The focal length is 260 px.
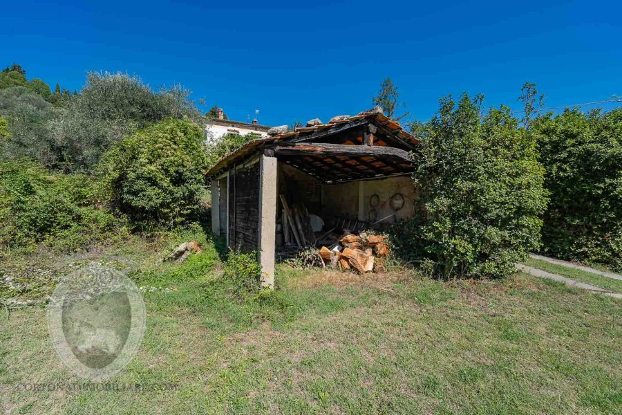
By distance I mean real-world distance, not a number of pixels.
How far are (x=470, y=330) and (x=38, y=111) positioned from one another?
27.5m

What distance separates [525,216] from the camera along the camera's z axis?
5.14m

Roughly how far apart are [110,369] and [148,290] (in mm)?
2187

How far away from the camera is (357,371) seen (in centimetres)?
284

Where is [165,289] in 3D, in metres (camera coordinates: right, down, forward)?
(-2.73, 1.54, 4.91)

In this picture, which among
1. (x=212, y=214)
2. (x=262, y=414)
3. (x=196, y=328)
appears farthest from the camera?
(x=212, y=214)

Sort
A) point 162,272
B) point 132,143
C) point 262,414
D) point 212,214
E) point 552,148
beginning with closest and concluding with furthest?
point 262,414 → point 162,272 → point 552,148 → point 132,143 → point 212,214

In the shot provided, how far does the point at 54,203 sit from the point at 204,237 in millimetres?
4155

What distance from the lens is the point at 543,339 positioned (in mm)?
3457

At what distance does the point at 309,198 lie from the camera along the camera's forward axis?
11.8 metres

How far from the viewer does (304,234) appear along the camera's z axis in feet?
26.7

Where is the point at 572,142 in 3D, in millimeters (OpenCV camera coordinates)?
(6868, -1697, 6867)

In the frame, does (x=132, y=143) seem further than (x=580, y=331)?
Yes

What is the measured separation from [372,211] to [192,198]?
21.1 feet

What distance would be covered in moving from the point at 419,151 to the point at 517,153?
186cm

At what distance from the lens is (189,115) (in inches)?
631

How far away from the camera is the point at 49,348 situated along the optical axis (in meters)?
3.17

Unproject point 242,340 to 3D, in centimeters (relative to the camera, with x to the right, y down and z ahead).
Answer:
(-89, 173, 341)

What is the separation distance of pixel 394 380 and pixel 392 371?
13 centimetres

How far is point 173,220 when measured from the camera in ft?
29.8

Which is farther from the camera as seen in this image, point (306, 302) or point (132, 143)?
point (132, 143)

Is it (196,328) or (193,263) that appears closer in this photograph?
(196,328)

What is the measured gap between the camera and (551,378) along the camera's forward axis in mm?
2736
